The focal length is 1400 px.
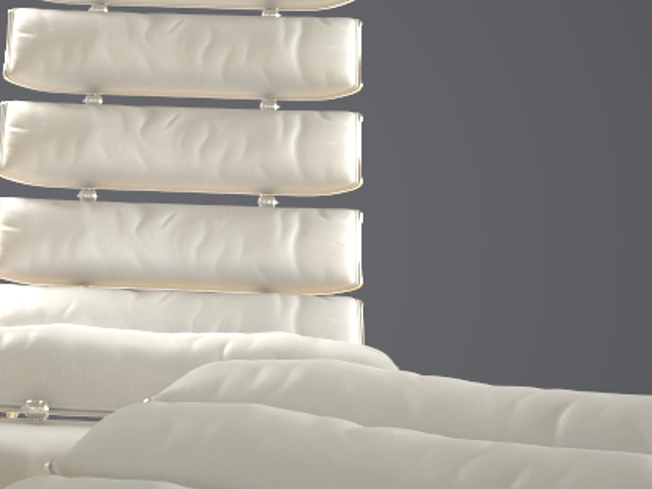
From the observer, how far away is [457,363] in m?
2.84

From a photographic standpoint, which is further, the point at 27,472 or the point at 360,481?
the point at 27,472

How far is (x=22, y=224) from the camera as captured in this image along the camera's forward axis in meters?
2.08

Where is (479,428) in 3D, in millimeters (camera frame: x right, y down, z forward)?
(118, 143, 1128)

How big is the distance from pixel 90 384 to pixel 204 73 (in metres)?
0.75

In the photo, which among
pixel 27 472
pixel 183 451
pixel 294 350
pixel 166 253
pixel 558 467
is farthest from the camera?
pixel 166 253

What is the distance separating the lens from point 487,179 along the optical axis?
9.24ft

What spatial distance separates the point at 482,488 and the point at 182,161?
1.24 m

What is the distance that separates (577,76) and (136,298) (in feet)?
3.90

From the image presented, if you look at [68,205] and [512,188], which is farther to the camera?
[512,188]

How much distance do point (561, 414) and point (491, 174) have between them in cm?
173

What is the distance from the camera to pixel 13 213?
2.09m

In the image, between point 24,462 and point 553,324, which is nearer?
point 24,462

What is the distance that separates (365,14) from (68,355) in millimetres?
1333

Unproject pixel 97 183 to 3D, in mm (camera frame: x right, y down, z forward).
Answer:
(-357, -95, 2166)

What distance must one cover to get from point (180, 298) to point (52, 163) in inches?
11.7

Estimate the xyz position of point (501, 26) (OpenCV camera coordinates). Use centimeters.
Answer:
(34, -43, 280)

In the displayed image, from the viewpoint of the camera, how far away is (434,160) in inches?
110

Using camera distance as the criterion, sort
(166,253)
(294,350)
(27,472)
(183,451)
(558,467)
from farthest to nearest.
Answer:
(166,253), (294,350), (27,472), (183,451), (558,467)

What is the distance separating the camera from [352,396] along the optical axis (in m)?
1.17

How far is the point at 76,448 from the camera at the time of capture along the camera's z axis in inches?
42.0

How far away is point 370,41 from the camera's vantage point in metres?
2.73

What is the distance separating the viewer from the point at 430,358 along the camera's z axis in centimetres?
282
